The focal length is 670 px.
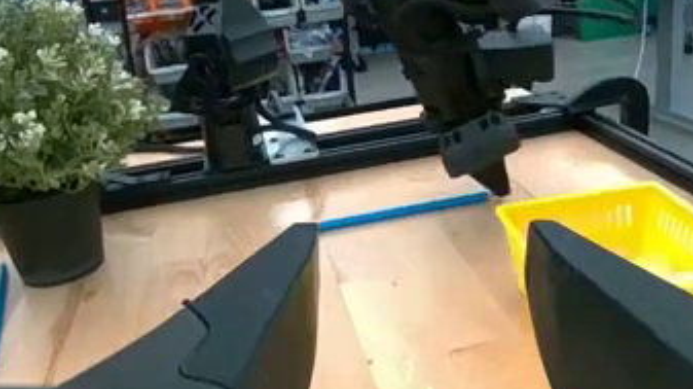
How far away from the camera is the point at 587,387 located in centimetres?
8.4

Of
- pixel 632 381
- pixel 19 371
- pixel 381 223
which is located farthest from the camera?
pixel 381 223

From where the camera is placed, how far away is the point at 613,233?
0.45 meters

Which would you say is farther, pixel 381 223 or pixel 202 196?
pixel 202 196

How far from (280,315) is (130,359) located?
18 millimetres

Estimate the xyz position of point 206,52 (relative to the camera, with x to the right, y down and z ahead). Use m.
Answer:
(-0.130, -0.133, 0.610)

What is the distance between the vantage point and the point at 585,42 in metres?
4.36

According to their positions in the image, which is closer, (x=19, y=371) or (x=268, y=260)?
(x=268, y=260)

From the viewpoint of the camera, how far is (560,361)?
9.2 cm

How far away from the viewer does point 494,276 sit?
468 mm

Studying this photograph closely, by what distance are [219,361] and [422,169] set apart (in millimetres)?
606

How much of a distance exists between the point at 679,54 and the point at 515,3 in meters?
3.00

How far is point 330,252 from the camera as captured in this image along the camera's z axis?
0.53 metres

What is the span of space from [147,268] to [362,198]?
0.20m

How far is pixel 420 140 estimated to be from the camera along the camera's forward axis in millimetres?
689

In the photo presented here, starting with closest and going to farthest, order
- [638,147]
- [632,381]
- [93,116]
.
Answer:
[632,381], [93,116], [638,147]

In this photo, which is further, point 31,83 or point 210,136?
point 210,136

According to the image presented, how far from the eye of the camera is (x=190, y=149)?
719mm

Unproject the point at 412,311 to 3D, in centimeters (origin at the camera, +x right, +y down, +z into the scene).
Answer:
(4.3, 7.6, 44.2)

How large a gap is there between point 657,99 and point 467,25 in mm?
2966

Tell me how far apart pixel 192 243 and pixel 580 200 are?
319 mm

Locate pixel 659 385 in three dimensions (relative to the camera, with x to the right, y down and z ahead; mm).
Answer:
(31, 19, 68)

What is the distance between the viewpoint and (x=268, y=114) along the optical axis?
2.266ft
